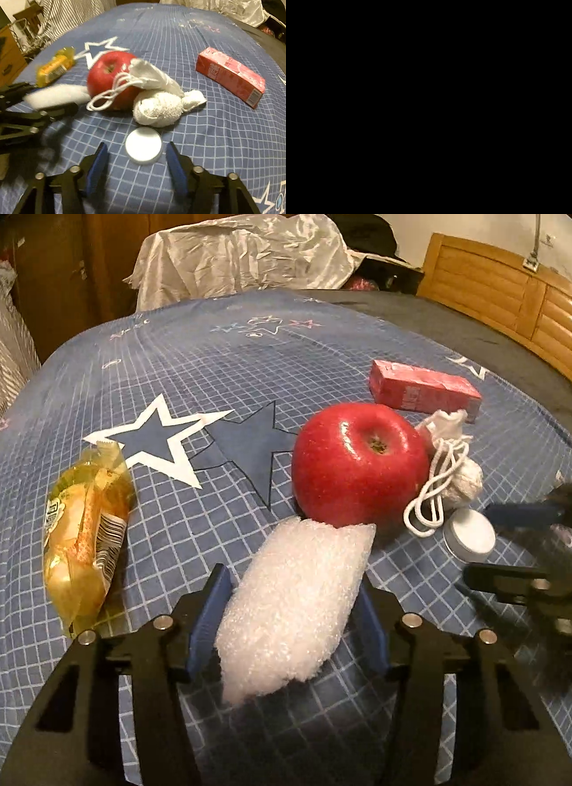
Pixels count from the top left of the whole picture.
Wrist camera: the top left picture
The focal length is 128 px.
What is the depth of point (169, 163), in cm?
10.8
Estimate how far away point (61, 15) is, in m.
0.753
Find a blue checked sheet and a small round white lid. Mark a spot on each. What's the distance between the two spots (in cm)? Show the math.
Blue checked sheet: pixel (219, 146), depth ≈ 11.5 cm
Small round white lid: pixel (143, 145), depth ≈ 11.8 cm
Offset in the image plane ≈ 8.6 cm
Depth offset = 11.8 - 11.5 = 0.3 cm
Distance = √(offset in the image plane² + depth offset²) = √(8.6² + 0.3²) = 8.6 cm
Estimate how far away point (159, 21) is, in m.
0.362
